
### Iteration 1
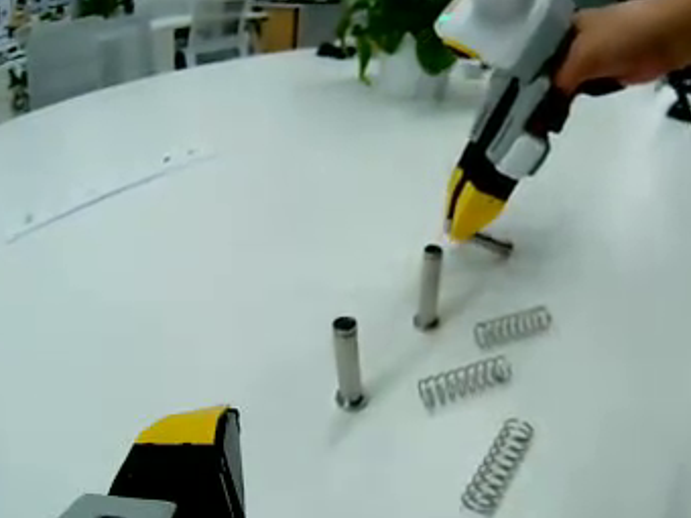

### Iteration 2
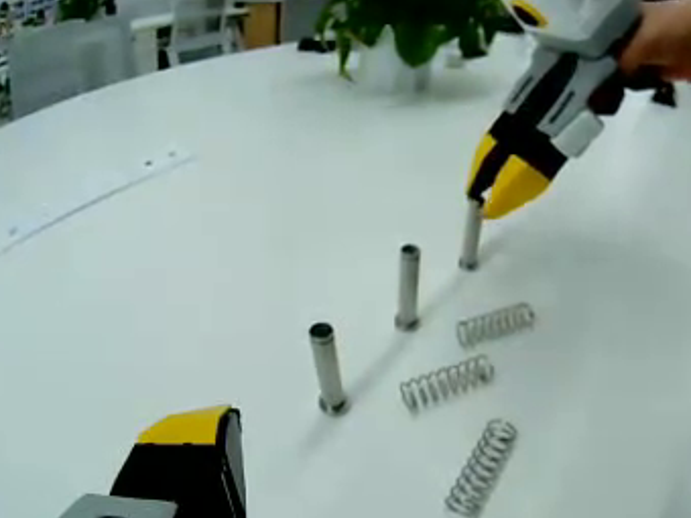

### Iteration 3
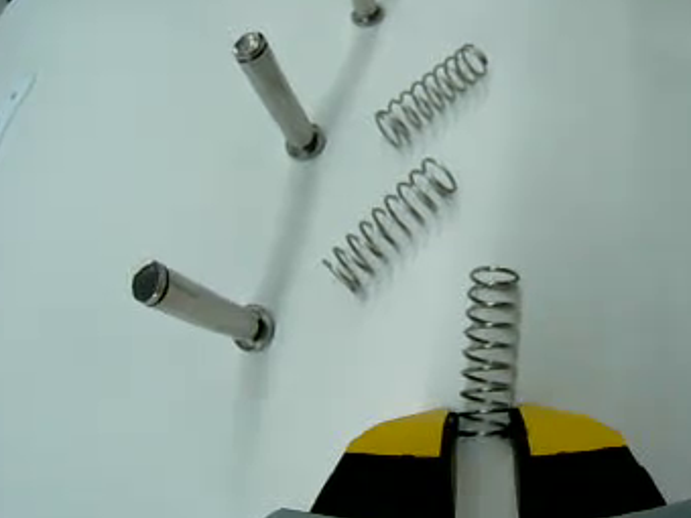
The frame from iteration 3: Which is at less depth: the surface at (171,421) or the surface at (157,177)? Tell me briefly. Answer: It's the surface at (171,421).

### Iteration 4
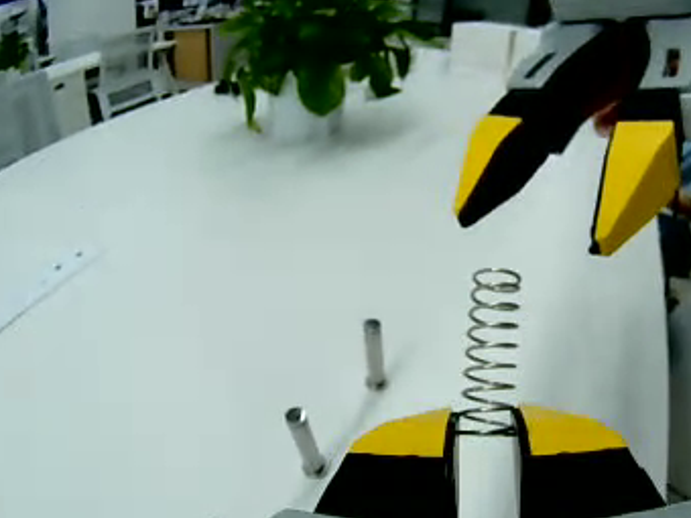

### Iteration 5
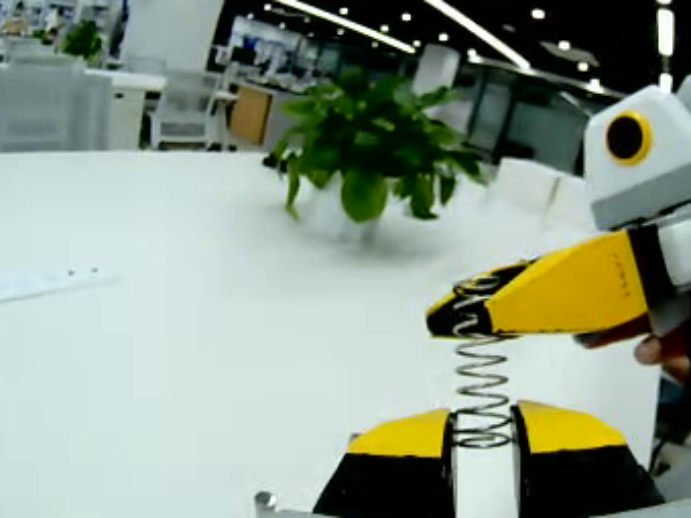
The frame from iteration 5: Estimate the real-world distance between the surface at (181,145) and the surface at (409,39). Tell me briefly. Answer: 158.7 inches
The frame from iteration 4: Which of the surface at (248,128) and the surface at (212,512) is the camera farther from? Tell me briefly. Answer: The surface at (248,128) is further.
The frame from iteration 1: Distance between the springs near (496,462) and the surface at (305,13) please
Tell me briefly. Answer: My estimate is 193.2 inches.
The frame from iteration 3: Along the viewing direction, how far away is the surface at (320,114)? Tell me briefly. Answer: 7.3 inches or so.
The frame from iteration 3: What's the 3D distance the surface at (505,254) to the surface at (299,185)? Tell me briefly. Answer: Best guess: 3.4 inches.
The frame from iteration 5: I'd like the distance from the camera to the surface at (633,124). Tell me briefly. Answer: The surface at (633,124) sits about 6.6 inches away.
